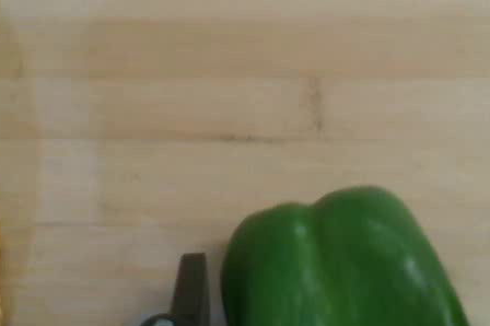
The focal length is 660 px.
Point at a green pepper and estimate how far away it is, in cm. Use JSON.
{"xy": [336, 284], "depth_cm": 17.0}
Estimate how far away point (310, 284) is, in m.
0.171
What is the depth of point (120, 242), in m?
0.239
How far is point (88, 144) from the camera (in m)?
0.249
